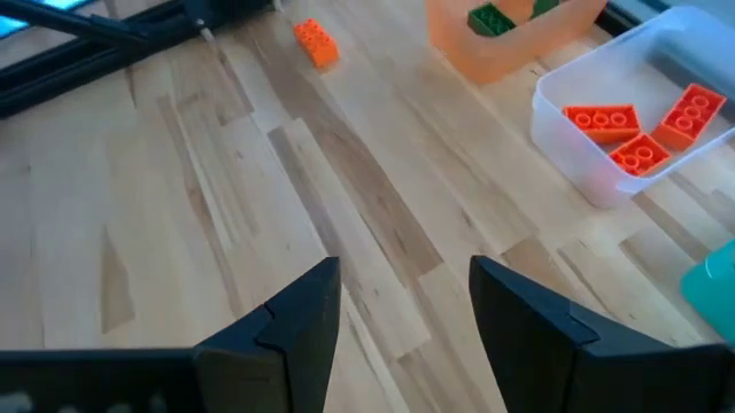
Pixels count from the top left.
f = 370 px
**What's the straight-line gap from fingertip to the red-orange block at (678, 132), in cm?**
Approximately 36.2 cm

